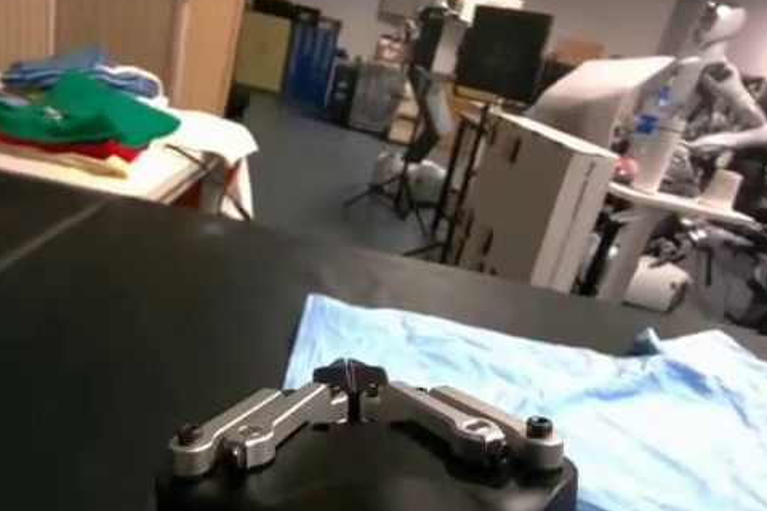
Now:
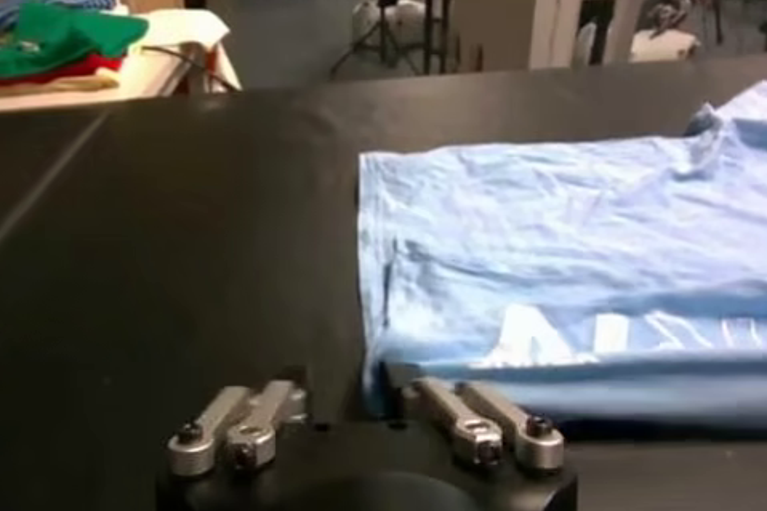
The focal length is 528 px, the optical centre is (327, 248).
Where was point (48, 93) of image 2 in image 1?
[51, 164]
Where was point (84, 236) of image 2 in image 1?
[2, 355]
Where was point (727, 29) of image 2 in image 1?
[717, 275]
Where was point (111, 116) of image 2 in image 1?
[105, 208]
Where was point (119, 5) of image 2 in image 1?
[160, 96]
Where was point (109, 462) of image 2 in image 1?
out of view
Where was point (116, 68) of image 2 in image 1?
[130, 159]
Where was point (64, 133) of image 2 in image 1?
[52, 211]
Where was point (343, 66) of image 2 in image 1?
[357, 203]
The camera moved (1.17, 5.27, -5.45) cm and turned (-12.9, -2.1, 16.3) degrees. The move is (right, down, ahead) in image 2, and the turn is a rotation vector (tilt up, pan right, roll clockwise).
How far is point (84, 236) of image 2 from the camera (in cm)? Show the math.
In image 1: (2, 355)
Lens distortion: small
Corrected for the turn = (2, 355) rotated by (12.9, 2.1, -16.3) degrees = (63, 314)
Disparity in y = 314 - 236 = 78 px
Pixels from centre = 314 - 248 = 66 px
Depth = (focal length × move down - pixels from centre × move ahead) / disparity = (528 × 5.27 - 66 × (-5.45)) / 78 = (2782.56 - (-359.7)) / 78 = 3142.26 / 78 = 40.3 cm
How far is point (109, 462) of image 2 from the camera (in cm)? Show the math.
In image 1: out of view, so can't triangulate
Depth by eye ≈ 23.5 cm
